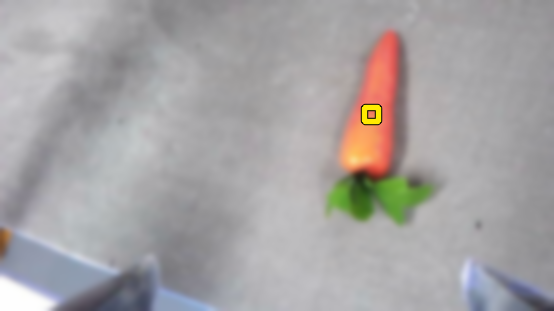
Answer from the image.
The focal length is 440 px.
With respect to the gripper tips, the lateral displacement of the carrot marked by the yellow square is five centimetres right.
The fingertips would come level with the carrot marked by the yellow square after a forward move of twenty-four centimetres.
